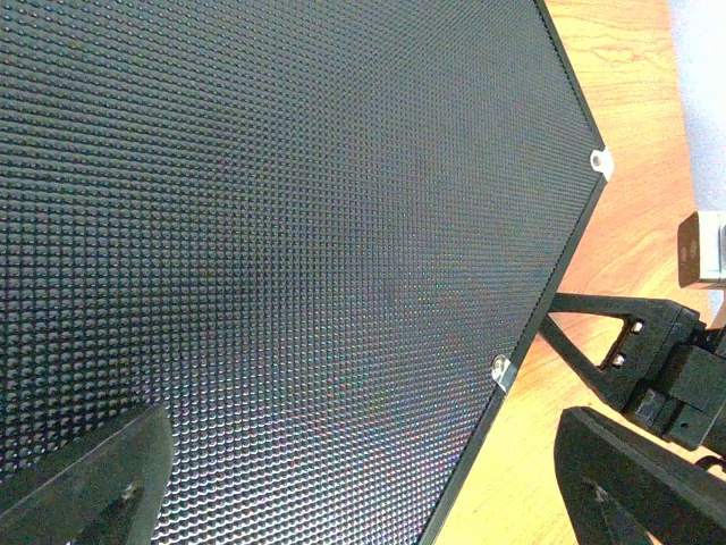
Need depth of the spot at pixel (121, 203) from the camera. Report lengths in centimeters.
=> I'd estimate 10.3 cm.
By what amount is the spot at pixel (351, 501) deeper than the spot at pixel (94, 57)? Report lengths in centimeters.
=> The gap is 3.8 cm.
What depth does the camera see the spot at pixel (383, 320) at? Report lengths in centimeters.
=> Somewhere near 15.4 cm.
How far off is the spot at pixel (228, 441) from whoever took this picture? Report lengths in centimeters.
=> It's about 11.6 cm away.
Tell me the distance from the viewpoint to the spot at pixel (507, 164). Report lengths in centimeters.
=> 20.3 cm or so.
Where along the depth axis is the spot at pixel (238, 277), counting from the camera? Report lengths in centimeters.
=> About 12.0 cm from the camera.
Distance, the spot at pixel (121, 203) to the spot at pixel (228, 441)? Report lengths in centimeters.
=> It comes to 6.5 cm.
